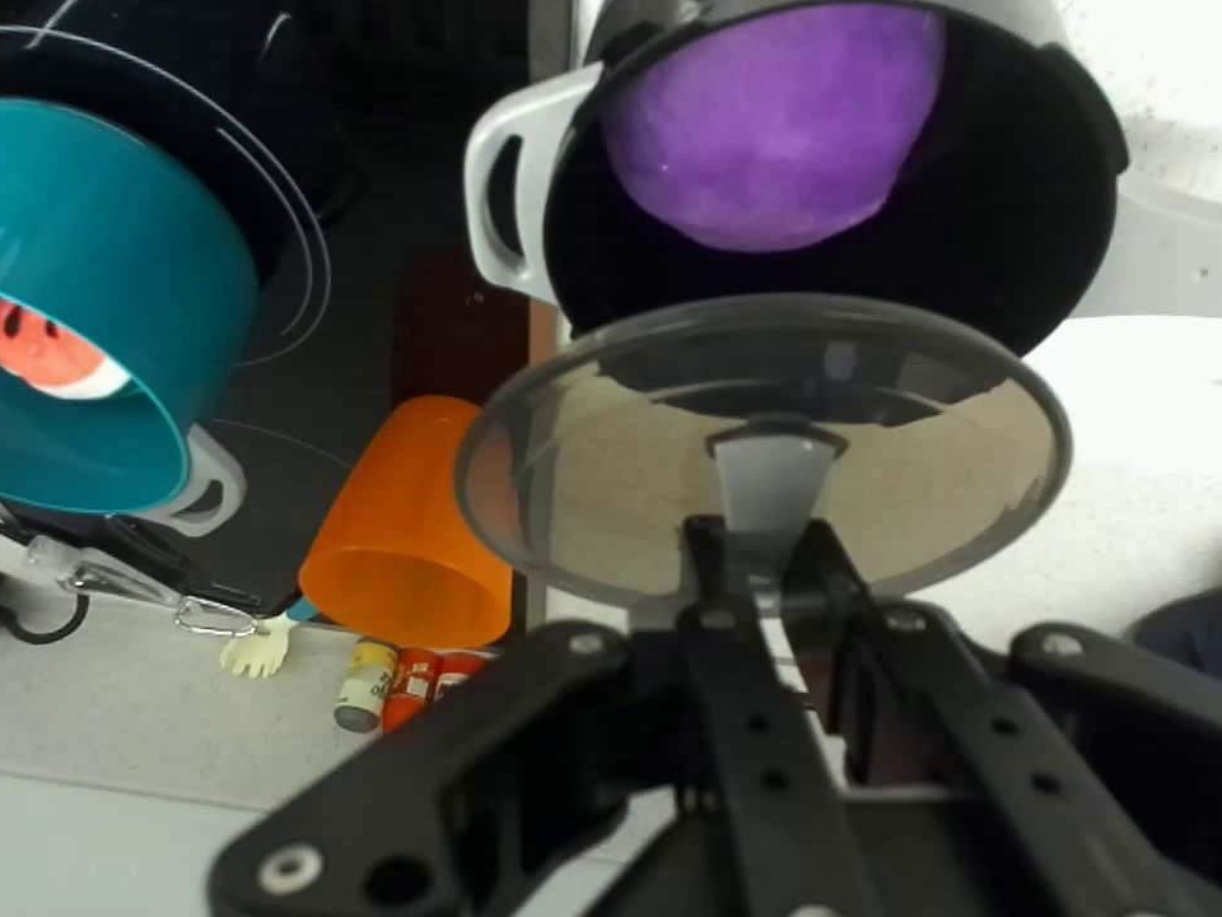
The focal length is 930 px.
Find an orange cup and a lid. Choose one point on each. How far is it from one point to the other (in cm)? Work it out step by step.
Orange cup: pixel (404, 577), depth ≈ 37.7 cm
Lid: pixel (584, 456), depth ≈ 15.5 cm
Gap in the image plane ≈ 8.7 cm
Depth gap = 37.7 - 15.5 = 22.2 cm
Straight-line distance = sqrt(gap in the image plane^2 + depth gap^2) = sqrt(8.7^2 + 22.2^2) = 23.8 cm
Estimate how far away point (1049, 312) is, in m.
0.20
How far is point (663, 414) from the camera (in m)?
0.14
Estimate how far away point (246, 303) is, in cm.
31.1
